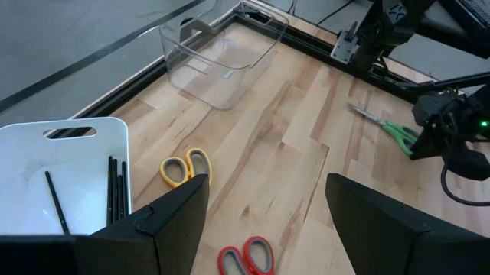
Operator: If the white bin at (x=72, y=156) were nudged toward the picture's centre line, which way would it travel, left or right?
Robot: right
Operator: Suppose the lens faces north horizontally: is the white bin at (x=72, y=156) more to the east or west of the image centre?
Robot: west
